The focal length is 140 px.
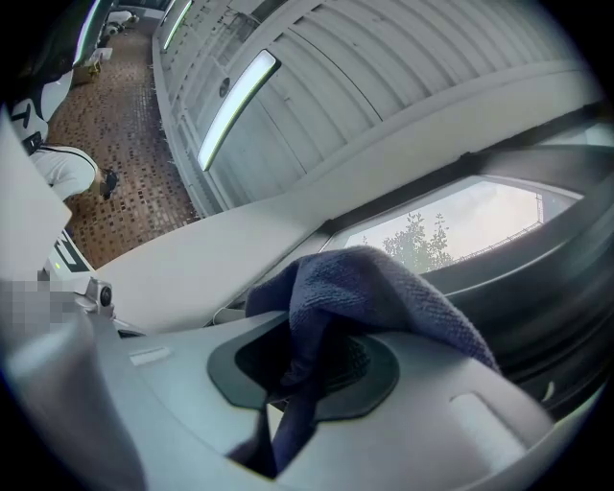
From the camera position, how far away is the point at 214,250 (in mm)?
416

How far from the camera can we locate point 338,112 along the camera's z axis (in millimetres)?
869

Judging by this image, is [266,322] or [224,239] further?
[224,239]

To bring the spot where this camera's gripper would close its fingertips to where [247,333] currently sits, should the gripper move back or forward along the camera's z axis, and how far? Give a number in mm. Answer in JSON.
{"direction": "back", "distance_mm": 46}

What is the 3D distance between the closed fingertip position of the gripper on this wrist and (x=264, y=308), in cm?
2.9

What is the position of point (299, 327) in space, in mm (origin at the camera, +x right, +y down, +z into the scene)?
(-5, 51, 80)

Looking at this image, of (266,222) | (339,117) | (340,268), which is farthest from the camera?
(339,117)

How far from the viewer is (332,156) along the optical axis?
0.904 meters

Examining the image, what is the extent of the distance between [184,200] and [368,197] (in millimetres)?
2004

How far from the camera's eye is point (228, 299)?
1.303 ft

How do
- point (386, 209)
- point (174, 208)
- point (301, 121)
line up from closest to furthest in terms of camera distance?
point (386, 209) → point (301, 121) → point (174, 208)

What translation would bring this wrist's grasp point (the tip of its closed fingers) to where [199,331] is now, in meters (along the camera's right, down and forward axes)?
(-0.046, -0.010, -0.052)

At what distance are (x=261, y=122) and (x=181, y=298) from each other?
5.159 feet

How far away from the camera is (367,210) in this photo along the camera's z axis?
0.842 m

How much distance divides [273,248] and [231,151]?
157.3 centimetres

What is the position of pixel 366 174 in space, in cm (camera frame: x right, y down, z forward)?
(35.4, -41.0, 78.1)

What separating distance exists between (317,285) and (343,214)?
0.935 metres

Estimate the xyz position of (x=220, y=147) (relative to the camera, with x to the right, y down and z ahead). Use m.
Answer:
(-0.772, -0.847, 1.031)

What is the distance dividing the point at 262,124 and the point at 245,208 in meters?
1.188

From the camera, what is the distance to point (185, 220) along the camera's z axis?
140.1 cm

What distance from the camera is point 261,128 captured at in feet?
3.843

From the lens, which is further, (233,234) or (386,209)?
(386,209)

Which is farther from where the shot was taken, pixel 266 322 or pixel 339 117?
pixel 339 117

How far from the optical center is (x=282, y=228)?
688 mm

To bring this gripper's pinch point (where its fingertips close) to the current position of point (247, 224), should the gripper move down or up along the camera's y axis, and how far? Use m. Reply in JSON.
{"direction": "up", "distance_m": 0.124}

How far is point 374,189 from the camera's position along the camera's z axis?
0.798 meters

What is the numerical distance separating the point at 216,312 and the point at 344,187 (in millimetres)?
912
